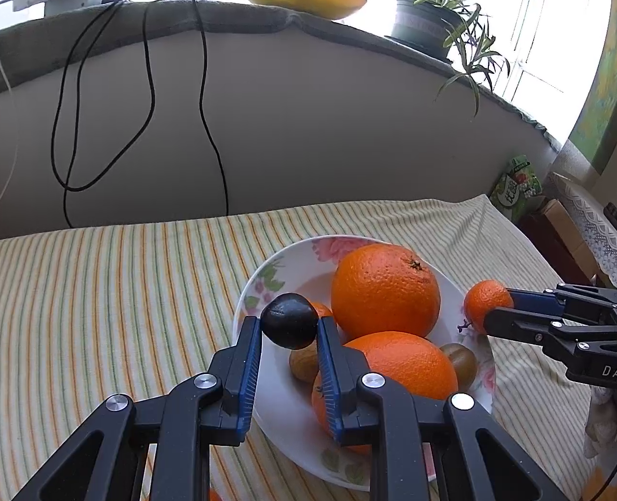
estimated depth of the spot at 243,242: 9.3 inches.
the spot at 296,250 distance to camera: 7.9 inches.
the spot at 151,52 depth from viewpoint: 9.0 inches.
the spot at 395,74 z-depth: 14.9 inches.
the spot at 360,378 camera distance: 3.1 inches.
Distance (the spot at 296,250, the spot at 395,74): 13.9 inches.
